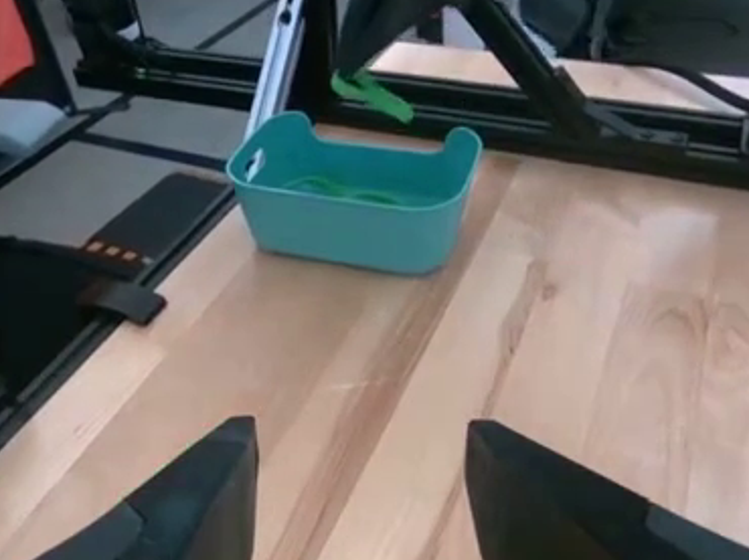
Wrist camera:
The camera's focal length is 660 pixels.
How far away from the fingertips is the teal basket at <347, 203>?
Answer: My estimate: 29.3 cm.
